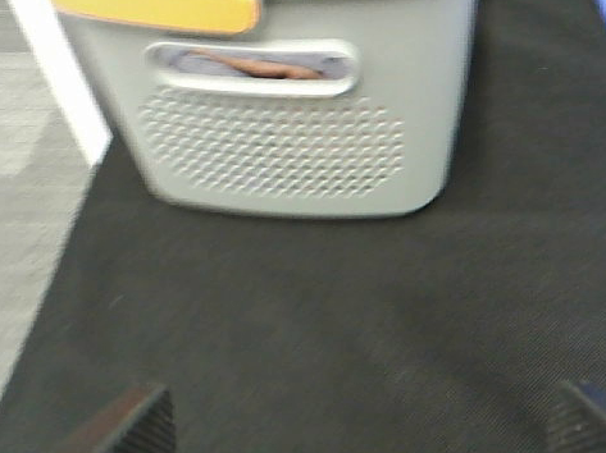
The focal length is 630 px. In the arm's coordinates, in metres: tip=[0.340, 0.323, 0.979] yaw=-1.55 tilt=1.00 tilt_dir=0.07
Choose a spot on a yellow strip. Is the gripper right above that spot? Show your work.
Yellow strip: pixel (203, 8)
Spot straight below the gripper: below the picture
Offset right in the picture ≈ -0.086 m
Offset up in the picture ≈ 0.251 m
Picture right, in the arm's axes = (cos(yaw), sin(yaw)) = (cos(-1.55), sin(-1.55)) = (0.021, -1.000)
Picture up, in the arm's axes = (-sin(yaw), cos(yaw)) = (1.000, 0.021)
Move = offset right × picture right + offset up × picture up = -0.086 × (0.021, -1.000) + 0.251 × (1.000, 0.021) = (0.249, 0.091) m
Goal = tip + move = (0.340, 0.323) + (0.249, 0.091) = (0.589, 0.414) m
Distance to move = √(0.249² + 0.091²) = 0.265 m
Lined up (within 0.02 m)? 0.265 ≥ 0.02, so no
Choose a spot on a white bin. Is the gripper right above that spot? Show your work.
White bin: pixel (277, 99)
Spot straight below the gripper: below the picture
Offset right in the picture ≈ -0.058 m
Offset up in the picture ≈ 0.255 m
Picture right, in the arm's axes = (cos(yaw), sin(yaw)) = (cos(-1.55), sin(-1.55)) = (0.021, -1.000)
Picture up, in the arm's axes = (-sin(yaw), cos(yaw)) = (1.000, 0.021)
Move = offset right × picture right + offset up × picture up = -0.058 × (0.021, -1.000) + 0.255 × (1.000, 0.021) = (0.254, 0.063) m
Goal = tip + move = (0.340, 0.323) + (0.254, 0.063) = (0.594, 0.386) m
Distance to move = √(0.254² + 0.063²) = 0.262 m
Lined up (within 0.02 m)? 0.262 ≥ 0.02, so no
